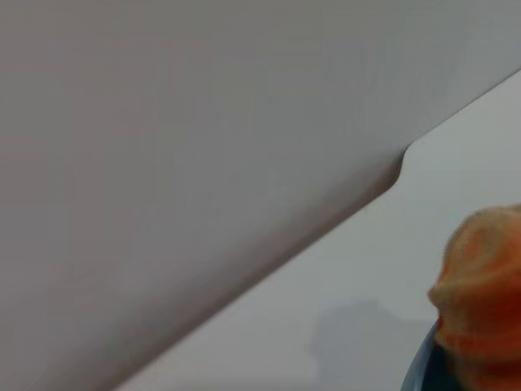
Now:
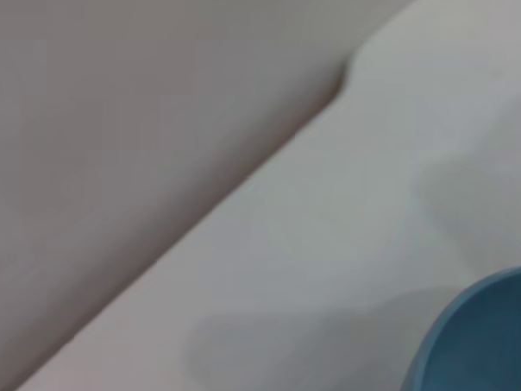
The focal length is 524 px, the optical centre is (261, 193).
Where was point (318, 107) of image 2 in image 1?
[371, 190]
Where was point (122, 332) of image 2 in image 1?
[165, 378]
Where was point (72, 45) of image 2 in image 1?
[192, 101]
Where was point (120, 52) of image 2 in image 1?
[227, 113]
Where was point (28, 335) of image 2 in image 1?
[71, 365]
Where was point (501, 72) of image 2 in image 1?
out of view
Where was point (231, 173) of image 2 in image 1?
[284, 239]
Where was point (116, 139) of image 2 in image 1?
[201, 189]
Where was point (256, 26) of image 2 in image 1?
[340, 109]
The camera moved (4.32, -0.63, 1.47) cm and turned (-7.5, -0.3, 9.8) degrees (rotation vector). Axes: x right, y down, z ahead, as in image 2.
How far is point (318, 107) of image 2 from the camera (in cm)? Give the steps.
Same point in image 1: (371, 190)
Lens distortion: small
Corrected for the turn = (371, 190) rotated by (7.5, 0.3, -9.8) degrees = (367, 102)
Parallax in x = 367 - 318 = 49 px
Pixels from centre = 367 - 261 = 106 px
Depth = (focal length * move right - pixels from centre * move ahead) / parallax = (524 * 4.32 - 106 * 1.47) / 49 = (2263.68 - 155.82) / 49 = 2107.86 / 49 = 43.0 cm
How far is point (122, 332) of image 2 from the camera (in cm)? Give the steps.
Same point in image 1: (165, 378)
Lens distortion: small
Corrected for the turn = (165, 378) rotated by (7.5, 0.3, -9.8) degrees = (197, 317)
Parallax in x = 197 - 122 = 75 px
Pixels from centre = 197 - 261 = -64 px
Depth = (focal length * move right - pixels from centre * move ahead) / parallax = (524 * 4.32 - (-64) * 1.47) / 75 = (2263.68 - (-94.08)) / 75 = 2357.76 / 75 = 31.4 cm
